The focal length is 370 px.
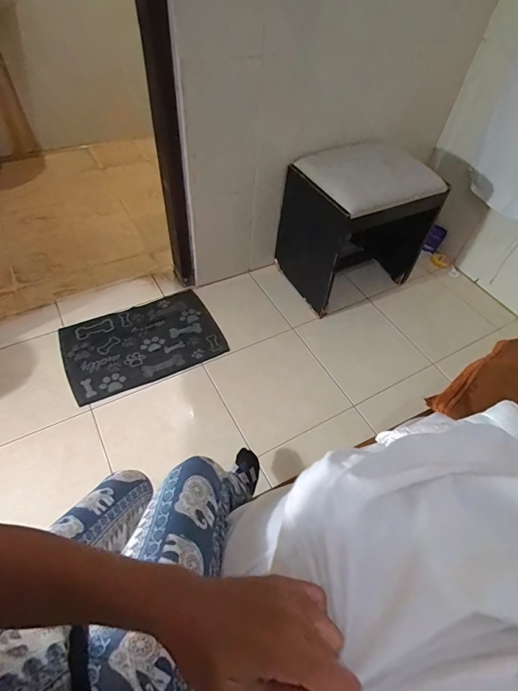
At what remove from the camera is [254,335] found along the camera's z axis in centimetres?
145.3

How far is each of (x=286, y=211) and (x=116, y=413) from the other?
1.037 m

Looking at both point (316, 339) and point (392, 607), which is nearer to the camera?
point (392, 607)

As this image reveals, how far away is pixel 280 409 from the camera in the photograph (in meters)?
1.318

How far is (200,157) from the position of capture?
1.266 m

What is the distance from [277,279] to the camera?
1677 mm

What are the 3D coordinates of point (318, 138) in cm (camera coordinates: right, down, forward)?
(25.3, -88.3, 155.5)

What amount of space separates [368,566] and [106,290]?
155.1 cm

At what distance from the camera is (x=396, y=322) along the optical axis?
1584mm

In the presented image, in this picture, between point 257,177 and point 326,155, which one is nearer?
point 326,155

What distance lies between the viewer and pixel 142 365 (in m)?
1.351

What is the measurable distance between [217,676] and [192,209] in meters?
1.468

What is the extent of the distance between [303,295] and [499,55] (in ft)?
3.942

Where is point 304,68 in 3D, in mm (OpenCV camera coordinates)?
(167, -1020, 1345)

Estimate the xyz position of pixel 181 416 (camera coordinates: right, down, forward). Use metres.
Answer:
(-0.271, 0.250, 1.285)

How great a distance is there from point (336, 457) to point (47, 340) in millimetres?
1424

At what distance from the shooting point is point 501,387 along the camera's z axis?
699 mm

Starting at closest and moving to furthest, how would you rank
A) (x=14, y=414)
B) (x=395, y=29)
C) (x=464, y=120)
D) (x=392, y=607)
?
(x=392, y=607)
(x=14, y=414)
(x=395, y=29)
(x=464, y=120)

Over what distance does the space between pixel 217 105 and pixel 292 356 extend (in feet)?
2.902

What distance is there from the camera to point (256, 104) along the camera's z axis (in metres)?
1.276

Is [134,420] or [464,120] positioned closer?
[134,420]

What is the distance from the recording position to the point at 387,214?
1.321 m

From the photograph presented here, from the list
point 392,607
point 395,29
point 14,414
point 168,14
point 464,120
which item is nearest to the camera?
point 392,607
